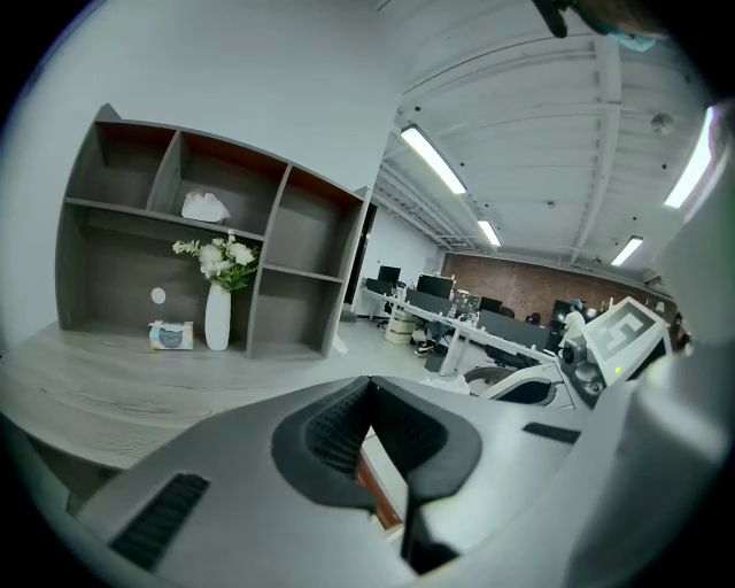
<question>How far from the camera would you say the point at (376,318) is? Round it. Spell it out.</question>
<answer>Four hundred thirteen centimetres.</answer>
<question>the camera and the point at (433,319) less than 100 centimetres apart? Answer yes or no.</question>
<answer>No.</answer>
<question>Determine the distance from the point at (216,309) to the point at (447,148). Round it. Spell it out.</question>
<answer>Two hundred sixty-nine centimetres.</answer>
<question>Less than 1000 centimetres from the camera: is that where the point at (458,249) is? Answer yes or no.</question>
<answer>Yes.</answer>
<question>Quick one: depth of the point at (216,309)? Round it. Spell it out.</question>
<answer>Thirty-seven centimetres.</answer>
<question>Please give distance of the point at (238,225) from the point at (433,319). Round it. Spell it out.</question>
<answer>Two hundred forty-one centimetres.</answer>
